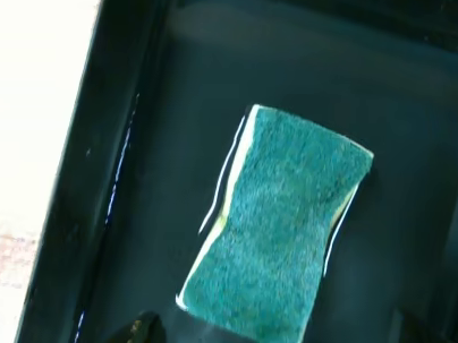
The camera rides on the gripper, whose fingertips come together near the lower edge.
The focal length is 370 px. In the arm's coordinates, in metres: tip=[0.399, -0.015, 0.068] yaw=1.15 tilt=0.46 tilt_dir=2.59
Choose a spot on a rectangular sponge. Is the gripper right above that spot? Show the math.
Rectangular sponge: at (278, 226)
Going straight down, the gripper lands at: (267, 285)
Offset right in the picture ≈ 0.004 m
Offset up in the picture ≈ 0.024 m
Picture right, in the arm's axes = (cos(yaw), sin(yaw)) = (cos(1.15), sin(1.15)) = (0.408, 0.913)
Picture up, in the arm's axes = (-sin(yaw), cos(yaw)) = (-0.913, 0.408)
Move = offset right × picture right + offset up × picture up = 0.004 × (0.408, 0.913) + 0.024 × (-0.913, 0.408) = (-0.020, 0.013) m
Goal = tip + move = (0.399, -0.015) + (-0.020, 0.013) = (0.379, -0.002) m
Length of the move = √((-0.020)² + 0.013²) = 0.024 m
Lined up (within 0.02 m)? 0.024 ≥ 0.02, so no
